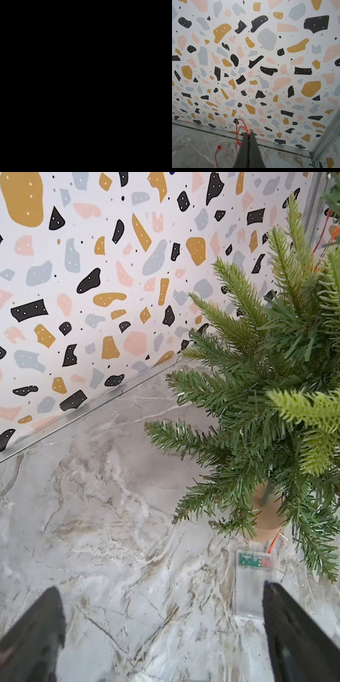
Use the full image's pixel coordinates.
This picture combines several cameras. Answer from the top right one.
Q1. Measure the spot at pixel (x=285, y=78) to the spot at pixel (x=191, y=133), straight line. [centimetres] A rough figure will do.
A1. ~57 cm.

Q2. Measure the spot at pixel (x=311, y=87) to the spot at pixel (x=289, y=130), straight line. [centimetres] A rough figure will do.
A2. ~22 cm.

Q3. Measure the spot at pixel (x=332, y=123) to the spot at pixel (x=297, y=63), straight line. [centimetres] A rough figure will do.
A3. ~27 cm.

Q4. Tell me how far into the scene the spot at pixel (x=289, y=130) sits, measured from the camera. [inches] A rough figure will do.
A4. ~18 in.

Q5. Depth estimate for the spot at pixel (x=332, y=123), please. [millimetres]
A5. ~389 mm.

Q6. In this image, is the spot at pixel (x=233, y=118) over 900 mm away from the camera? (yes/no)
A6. No.

